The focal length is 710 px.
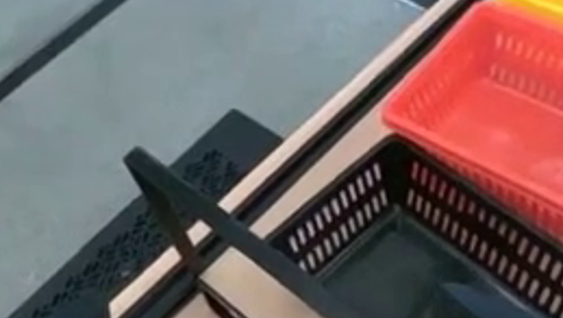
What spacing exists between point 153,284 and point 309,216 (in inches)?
5.61

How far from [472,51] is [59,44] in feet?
5.671

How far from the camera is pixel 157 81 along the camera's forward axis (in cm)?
186.7

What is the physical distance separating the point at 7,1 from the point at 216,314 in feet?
6.553

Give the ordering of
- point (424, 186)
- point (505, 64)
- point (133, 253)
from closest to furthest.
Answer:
point (424, 186) < point (505, 64) < point (133, 253)

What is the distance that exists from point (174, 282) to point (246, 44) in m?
1.462

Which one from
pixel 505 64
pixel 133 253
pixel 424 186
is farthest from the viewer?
pixel 133 253

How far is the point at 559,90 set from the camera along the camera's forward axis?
484 mm

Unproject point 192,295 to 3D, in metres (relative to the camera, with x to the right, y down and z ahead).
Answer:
(-0.065, 0.097, 0.496)

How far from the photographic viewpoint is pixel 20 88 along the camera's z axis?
193.1cm

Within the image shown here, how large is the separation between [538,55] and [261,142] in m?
0.491

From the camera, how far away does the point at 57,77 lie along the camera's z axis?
6.361 ft

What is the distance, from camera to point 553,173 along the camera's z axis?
1.549 feet

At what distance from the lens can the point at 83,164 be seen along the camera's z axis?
1722mm

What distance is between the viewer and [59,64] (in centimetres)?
196.9

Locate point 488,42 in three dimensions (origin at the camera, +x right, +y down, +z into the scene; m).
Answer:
(0.136, -0.077, 0.494)

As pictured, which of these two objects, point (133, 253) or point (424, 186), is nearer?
point (424, 186)

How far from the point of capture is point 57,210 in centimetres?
164.6

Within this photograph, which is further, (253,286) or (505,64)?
(505,64)

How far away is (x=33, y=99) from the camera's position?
189.6 centimetres

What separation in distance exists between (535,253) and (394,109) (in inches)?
4.64

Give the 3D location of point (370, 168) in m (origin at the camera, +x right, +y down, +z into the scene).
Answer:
(0.052, 0.006, 0.436)
